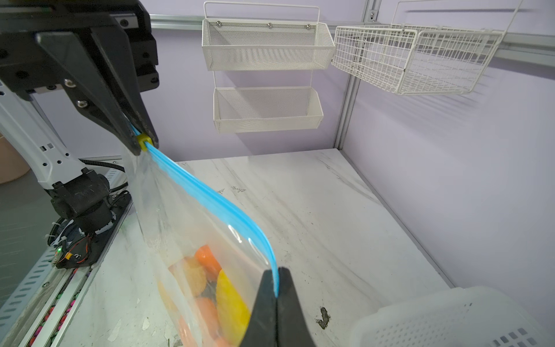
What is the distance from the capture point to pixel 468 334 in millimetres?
308

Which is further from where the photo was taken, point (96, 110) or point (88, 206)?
point (88, 206)

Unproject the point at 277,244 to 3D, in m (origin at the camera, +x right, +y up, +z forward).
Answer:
(0.008, -0.171, 0.459)

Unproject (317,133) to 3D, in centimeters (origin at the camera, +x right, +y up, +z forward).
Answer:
(17.7, 13.2, 79.8)

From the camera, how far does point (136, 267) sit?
40.7 centimetres

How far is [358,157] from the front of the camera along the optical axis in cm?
73.0

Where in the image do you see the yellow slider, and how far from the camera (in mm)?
[143,140], 146 mm

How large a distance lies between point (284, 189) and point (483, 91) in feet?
1.546

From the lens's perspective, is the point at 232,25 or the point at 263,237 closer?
the point at 263,237

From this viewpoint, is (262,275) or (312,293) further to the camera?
(312,293)

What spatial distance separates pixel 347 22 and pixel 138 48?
0.630 metres

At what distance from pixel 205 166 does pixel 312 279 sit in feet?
1.597

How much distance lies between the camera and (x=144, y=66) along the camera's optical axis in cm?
19.1

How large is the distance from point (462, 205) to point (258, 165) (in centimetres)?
54.2

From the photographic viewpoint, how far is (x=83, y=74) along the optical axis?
5.04 inches

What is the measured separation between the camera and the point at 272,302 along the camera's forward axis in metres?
0.071

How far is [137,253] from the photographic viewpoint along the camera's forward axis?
16.95 inches

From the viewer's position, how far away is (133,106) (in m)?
0.144
